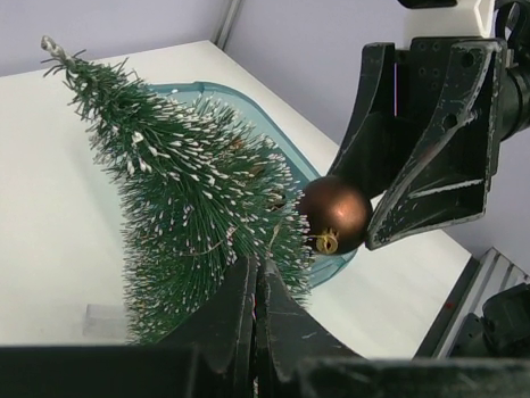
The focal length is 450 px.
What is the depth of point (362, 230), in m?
0.243
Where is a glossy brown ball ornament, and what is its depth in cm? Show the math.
Pixel: (334, 207)
Opposite edges: (324, 177), (349, 251)
Size in pixels = √((349 - 324)² + (251 - 177)²) = 78 px
True size ≈ 4.4 cm
Depth = focal length · true size / size in pixels = 450 · 4.4 / 78 = 25.4 cm
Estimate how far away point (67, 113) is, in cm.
66.3
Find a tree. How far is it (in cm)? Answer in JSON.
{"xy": [208, 192], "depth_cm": 14.5}
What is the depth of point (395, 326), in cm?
61.6
